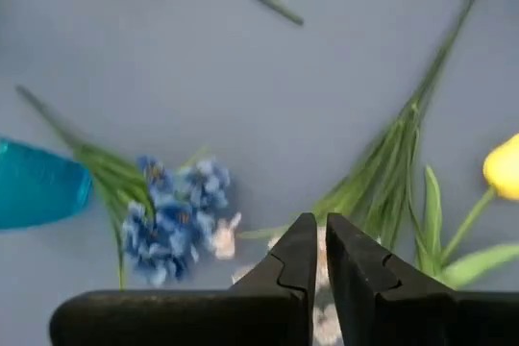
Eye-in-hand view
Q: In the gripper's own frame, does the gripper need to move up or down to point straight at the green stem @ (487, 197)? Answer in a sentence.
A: In the tool frame, pointing straight at the green stem @ (487, 197) requires the gripper to move down.
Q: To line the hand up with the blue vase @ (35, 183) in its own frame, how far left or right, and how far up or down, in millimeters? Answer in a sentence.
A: To line the gripper up with the blue vase @ (35, 183) in its own frame, it should move 210 millimeters to the left and 34 millimeters down.
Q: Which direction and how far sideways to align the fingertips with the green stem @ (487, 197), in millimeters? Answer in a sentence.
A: Measured sideways from the fingers, the position of the green stem @ (487, 197) is 139 millimeters to the right.
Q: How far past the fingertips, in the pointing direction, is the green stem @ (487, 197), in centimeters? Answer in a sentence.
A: The approach-axis offset between the TCP and the green stem @ (487, 197) is 12.0 centimeters.
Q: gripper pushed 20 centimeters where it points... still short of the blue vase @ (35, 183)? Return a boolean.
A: False
